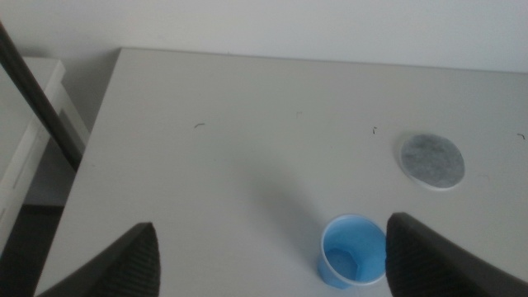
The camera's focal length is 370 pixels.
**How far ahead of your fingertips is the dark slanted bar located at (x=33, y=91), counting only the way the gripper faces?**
Roughly 0.299 meters

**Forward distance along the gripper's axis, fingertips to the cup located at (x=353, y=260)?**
Roughly 0.265 meters

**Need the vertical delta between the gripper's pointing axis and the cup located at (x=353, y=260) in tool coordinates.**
Down: 0.208 meters

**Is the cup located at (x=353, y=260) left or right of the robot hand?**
Right

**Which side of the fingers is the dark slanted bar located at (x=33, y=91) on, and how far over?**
Left: 0.252 meters

